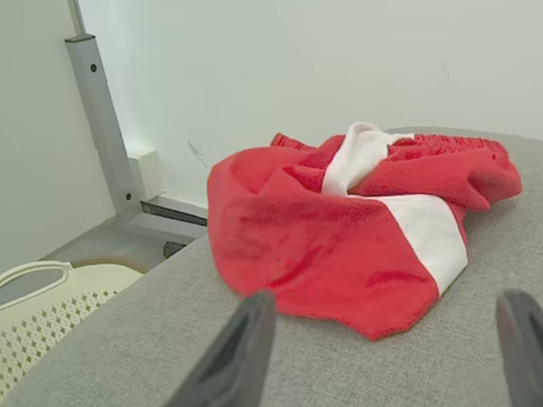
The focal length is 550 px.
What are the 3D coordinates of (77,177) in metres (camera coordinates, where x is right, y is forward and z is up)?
(-0.315, 0.987, 0.038)

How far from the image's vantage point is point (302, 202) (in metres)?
0.295

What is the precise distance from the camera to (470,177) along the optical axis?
1.003 ft

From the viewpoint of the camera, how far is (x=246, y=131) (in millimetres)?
930

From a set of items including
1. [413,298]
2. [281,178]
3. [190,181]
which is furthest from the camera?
[190,181]

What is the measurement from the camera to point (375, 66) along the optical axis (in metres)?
0.756

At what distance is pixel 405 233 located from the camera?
11.17 inches

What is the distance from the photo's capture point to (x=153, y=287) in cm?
36.4

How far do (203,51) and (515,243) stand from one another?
0.703 meters

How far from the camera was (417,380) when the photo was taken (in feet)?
0.795

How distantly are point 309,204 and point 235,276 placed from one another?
65 mm

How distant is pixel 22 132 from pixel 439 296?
2.530 feet

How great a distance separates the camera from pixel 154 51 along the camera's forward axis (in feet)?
3.222

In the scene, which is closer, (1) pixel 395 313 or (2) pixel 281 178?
(1) pixel 395 313

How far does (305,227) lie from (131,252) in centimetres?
84.3

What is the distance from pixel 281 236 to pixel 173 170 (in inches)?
30.93

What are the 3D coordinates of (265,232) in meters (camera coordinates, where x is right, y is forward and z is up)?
(-0.003, 0.308, -0.016)

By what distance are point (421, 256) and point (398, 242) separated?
0.014 metres

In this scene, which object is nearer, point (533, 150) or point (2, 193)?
point (533, 150)

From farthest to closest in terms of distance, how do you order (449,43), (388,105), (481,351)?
(388,105), (449,43), (481,351)

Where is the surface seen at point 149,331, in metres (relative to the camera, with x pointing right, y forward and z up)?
(-0.070, 0.322, -0.074)

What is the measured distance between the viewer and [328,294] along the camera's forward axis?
0.948 feet

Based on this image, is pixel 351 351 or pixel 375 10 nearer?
pixel 351 351
